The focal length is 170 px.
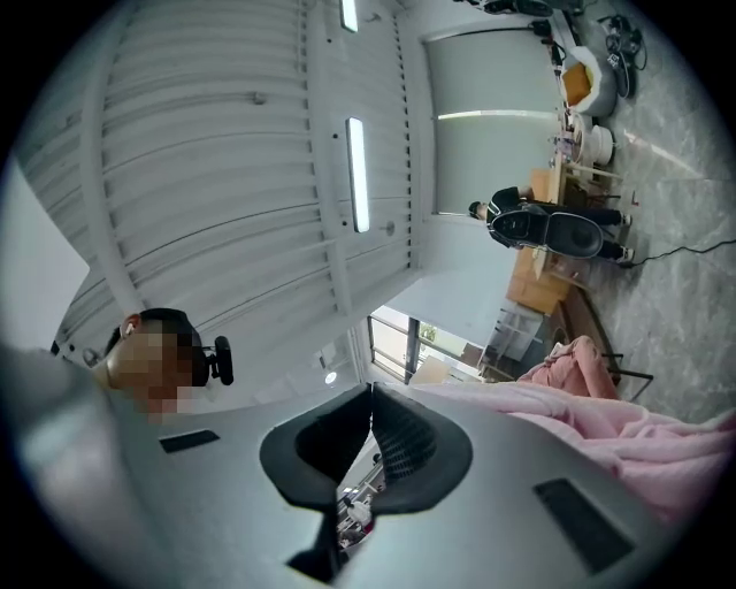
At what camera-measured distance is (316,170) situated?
5.228 ft

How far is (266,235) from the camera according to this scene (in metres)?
1.488

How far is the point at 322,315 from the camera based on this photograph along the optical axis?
2.350 m

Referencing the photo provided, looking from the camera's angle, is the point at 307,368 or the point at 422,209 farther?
the point at 307,368

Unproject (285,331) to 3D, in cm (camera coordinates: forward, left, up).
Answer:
(197.2, 108.3, -39.8)

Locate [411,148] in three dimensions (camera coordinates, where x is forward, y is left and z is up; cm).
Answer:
(259.9, -67.5, 278.4)

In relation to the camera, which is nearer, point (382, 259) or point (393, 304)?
point (382, 259)

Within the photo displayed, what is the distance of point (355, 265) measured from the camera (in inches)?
100.15

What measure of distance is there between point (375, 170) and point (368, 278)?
1.688 m

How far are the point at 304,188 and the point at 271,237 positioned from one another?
63.6 cm

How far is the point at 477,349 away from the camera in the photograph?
3526 mm

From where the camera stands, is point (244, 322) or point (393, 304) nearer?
point (244, 322)

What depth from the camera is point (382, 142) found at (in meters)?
2.130

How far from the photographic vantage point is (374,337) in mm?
6860

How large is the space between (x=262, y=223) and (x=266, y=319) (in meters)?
1.006

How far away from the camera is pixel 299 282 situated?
76.45 inches

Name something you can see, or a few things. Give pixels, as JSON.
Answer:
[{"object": "cloth", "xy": [597, 433]}]

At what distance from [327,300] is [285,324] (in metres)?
0.640
